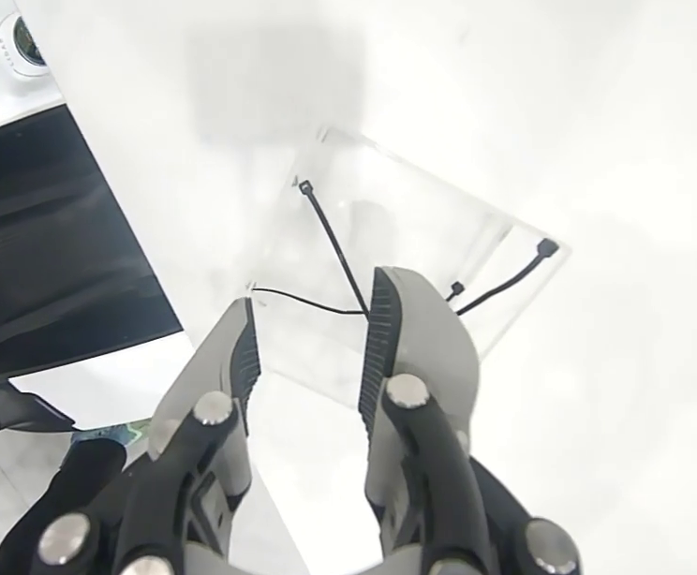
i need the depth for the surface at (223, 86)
About 0.163 m from the camera.
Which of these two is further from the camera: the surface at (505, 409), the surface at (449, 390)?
I think the surface at (505, 409).
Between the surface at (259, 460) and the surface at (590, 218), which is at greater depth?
The surface at (259, 460) is deeper.
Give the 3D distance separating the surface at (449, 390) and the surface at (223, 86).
The distance is about 0.144 m.
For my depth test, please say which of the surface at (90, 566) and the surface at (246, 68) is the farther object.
I'd go with the surface at (246, 68).
